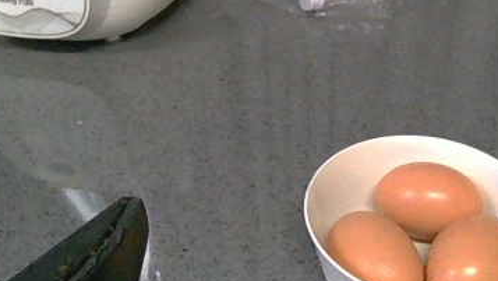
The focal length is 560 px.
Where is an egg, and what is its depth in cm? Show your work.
Position in the image: (364, 243)
Endpoints: (331, 228), (423, 274)
Span in pixels = √((423 − 331)² + (274 − 228)²) = 103 px
Real span ≈ 4.9 cm
Distance = focal length × real span ÷ span in pixels = 560 × 4.9 ÷ 103 = 26.6 cm
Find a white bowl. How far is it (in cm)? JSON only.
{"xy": [339, 190], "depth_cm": 30.1}
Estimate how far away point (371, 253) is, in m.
0.253
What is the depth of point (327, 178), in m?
0.294
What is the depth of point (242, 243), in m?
0.311
